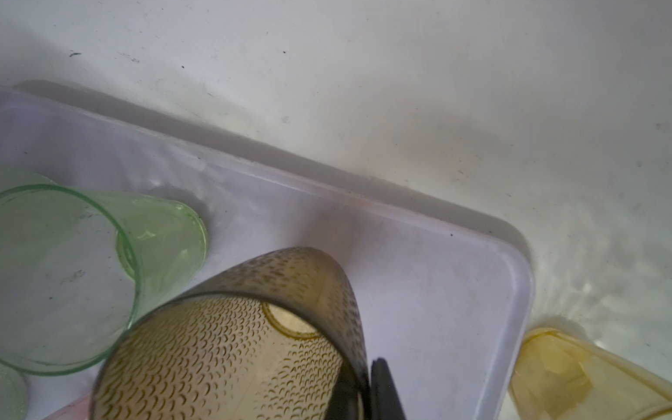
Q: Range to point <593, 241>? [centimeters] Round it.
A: From the lens, point <593, 241> is about 19 cm away.
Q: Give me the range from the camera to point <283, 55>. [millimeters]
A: The distance between the lens and point <283, 55> is 192 mm.
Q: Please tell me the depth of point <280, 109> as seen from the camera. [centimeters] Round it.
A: In camera coordinates, point <280, 109> has a depth of 20 cm.
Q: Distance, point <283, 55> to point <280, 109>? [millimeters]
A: Point <280, 109> lies at a distance from point <283, 55> of about 32 mm.
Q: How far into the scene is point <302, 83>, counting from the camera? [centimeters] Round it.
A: Point <302, 83> appears at a camera distance of 19 cm.
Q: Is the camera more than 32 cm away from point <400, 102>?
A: No.
